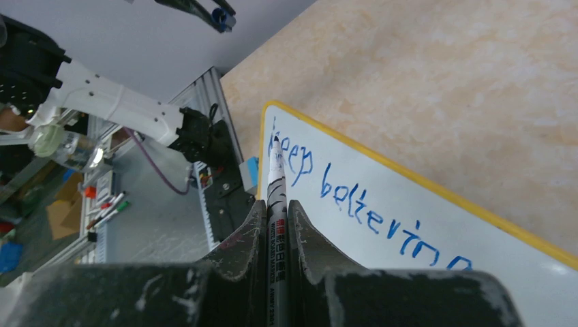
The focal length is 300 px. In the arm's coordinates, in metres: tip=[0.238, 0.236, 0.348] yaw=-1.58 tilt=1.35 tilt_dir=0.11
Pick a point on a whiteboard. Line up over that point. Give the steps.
Whiteboard: pixel (398, 223)
Going straight down, the gripper lands at: (393, 271)
Gap right in the image ≈ 0.038 m
Gap up in the image ≈ 0.022 m
Image right, in the arm's axes = (cos(yaw), sin(yaw)) = (cos(-1.58), sin(-1.58)) = (-0.009, -1.000)
Image up, in the arm's axes = (-sin(yaw), cos(yaw)) = (1.000, -0.009)
Move = gap right · image right + gap up · image up = 0.038 · (-0.009, -1.000) + 0.022 · (1.000, -0.009) = (0.022, -0.038) m
Target = tip + move = (0.238, 0.236) + (0.022, -0.038) = (0.260, 0.198) m
Length of the move = √(0.022² + (-0.038)²) = 0.044 m
Lined up already (within 0.02 m)? 0.044 ≥ 0.02, so no
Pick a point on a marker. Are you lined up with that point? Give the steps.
Marker: pixel (273, 208)
Going straight down, the gripper lands at: (393, 271)
Gap right in the image ≈ 0.006 m, after correcting for the viewing angle (in raw pixels, the point is left of the landing spot)
Gap up in the image ≈ -0.007 m, after correcting for the viewing angle (in raw pixels, the point is above the landing spot)
Image right, in the arm's axes = (cos(yaw), sin(yaw)) = (cos(-1.58), sin(-1.58)) = (-0.009, -1.000)
Image up, in the arm's axes = (-sin(yaw), cos(yaw)) = (1.000, -0.009)
Move = gap right · image right + gap up · image up = 0.006 · (-0.009, -1.000) + (-0.007) · (1.000, -0.009) = (-0.007, -0.006) m
Target = tip + move = (0.238, 0.236) + (-0.007, -0.006) = (0.231, 0.230) m
Length of the move = √((-0.007)² + (-0.006)²) = 0.009 m
Lined up (within 0.02 m)? 0.009 < 0.02, so yes
